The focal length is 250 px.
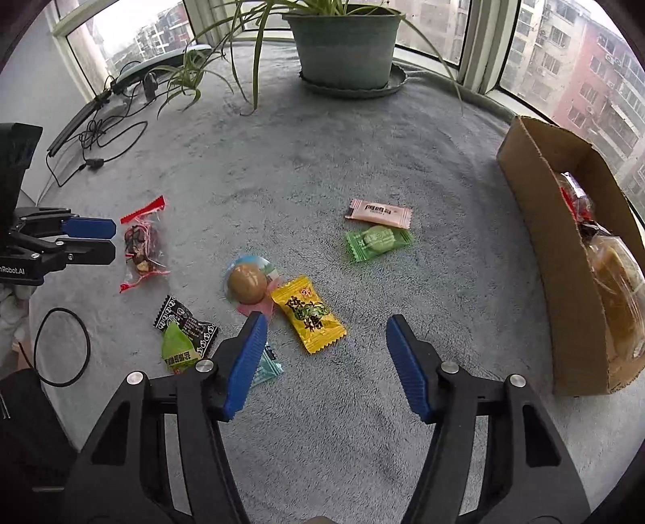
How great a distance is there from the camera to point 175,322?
0.467 feet

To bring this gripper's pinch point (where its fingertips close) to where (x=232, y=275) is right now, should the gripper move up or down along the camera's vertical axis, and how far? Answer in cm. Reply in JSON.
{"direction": "up", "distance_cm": 2.3}

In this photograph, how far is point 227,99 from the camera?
299 mm

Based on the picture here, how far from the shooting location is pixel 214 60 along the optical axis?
424 mm

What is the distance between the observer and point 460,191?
7.59 inches

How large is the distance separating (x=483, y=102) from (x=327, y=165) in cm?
26.6

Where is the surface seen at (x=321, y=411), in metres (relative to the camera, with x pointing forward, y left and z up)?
(0.131, 0.001, -0.096)

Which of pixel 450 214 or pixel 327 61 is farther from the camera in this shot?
pixel 327 61

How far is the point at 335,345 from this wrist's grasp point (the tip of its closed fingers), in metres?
0.029

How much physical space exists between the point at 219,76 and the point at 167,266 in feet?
1.277

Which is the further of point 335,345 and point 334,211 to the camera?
point 334,211

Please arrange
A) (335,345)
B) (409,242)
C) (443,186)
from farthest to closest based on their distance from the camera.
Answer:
1. (443,186)
2. (409,242)
3. (335,345)

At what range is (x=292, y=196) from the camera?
0.202 m

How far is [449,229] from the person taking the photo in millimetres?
177

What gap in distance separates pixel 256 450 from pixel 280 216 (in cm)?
17.5

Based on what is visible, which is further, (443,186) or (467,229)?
(443,186)

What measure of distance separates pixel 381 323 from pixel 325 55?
282mm

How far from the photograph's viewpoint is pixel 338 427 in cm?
12.5

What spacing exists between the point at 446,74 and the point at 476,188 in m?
0.243

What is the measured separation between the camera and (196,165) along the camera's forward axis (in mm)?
235

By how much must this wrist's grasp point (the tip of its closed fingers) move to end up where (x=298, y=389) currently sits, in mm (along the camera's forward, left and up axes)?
(9, 17, -47)

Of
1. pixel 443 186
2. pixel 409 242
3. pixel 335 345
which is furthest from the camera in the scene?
pixel 443 186

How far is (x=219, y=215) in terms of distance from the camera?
0.661 ft

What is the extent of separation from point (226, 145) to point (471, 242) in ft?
0.863

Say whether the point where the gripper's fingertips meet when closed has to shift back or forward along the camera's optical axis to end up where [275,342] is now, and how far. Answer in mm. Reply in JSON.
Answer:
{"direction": "forward", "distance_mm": 23}

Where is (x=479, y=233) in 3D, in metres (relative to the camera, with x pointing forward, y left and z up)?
(0.174, -0.126, 0.017)

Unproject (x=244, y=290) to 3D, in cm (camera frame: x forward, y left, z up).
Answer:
(15.6, 5.2, -2.4)
